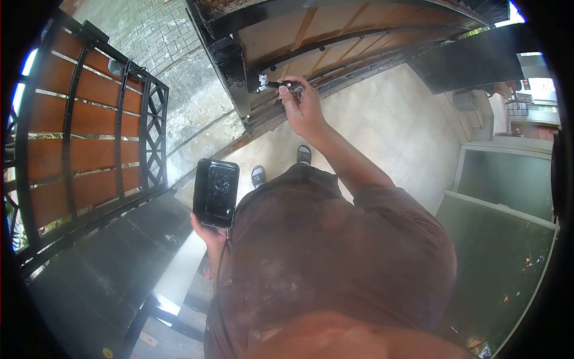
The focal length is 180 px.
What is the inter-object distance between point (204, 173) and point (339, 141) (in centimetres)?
34.4

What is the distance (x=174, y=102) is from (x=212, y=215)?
60.39 inches

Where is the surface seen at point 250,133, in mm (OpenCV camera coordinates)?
(-288, -344, 1505)

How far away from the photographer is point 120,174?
68.2cm

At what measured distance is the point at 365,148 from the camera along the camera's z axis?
5.294 ft

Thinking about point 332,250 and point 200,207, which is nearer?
point 332,250

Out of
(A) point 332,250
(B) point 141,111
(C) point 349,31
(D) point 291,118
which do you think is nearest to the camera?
(A) point 332,250

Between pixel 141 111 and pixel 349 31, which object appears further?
pixel 141 111

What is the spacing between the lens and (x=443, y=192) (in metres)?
1.821

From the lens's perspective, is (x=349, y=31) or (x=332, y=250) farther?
(x=349, y=31)

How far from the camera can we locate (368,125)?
1.592 m

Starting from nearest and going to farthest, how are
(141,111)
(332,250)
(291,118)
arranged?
(332,250)
(291,118)
(141,111)

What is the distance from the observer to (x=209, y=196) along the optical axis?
0.476 meters

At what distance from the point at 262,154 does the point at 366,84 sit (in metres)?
1.227

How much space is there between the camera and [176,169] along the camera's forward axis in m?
1.404

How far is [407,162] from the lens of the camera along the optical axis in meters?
1.718

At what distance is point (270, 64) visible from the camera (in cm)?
40.6

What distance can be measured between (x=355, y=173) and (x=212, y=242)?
15.80 inches

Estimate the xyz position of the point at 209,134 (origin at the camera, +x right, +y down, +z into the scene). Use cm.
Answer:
(-63.8, -33.7, 142.2)

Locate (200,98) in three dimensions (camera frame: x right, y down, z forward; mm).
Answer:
(-775, -699, 1458)

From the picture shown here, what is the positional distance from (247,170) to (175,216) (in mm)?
674

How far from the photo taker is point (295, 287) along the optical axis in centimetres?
18.5

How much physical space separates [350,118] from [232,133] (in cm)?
104.5
